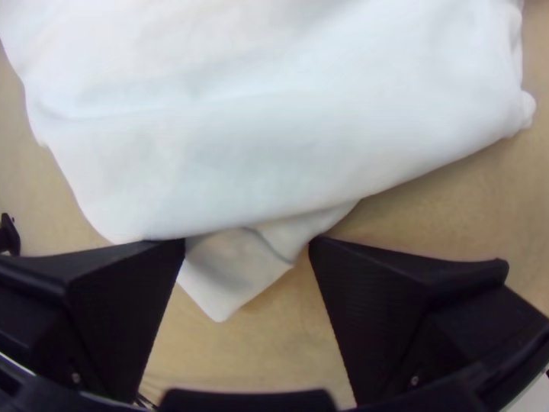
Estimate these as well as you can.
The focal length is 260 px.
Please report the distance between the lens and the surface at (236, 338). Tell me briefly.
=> The depth at the surface at (236, 338) is 14.7 cm.
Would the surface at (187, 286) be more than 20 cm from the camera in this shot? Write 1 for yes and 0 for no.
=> 0
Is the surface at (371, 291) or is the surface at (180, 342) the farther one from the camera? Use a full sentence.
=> Given the surface at (371, 291) and the surface at (180, 342), the farther one from the lens is the surface at (180, 342).
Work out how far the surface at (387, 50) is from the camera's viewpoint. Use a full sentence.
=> Looking through the camera, the surface at (387, 50) is about 8.8 cm away.
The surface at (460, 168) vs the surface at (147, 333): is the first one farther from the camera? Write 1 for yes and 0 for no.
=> 1
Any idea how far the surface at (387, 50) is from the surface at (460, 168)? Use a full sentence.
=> The estimated distance from the surface at (460, 168) to the surface at (387, 50) is 6.5 cm.
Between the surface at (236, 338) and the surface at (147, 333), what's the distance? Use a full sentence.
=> Measured point to point, the surface at (236, 338) and the surface at (147, 333) are 8.6 cm apart.
